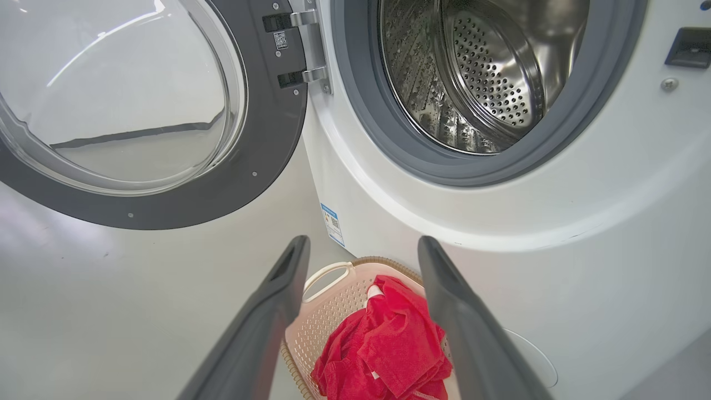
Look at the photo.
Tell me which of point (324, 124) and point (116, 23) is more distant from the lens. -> point (324, 124)
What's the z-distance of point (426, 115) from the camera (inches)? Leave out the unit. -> 25.7
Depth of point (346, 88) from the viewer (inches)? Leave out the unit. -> 17.0
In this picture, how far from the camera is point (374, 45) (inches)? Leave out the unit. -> 16.8
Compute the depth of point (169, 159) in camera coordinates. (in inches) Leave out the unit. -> 16.5
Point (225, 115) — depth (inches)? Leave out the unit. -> 16.4
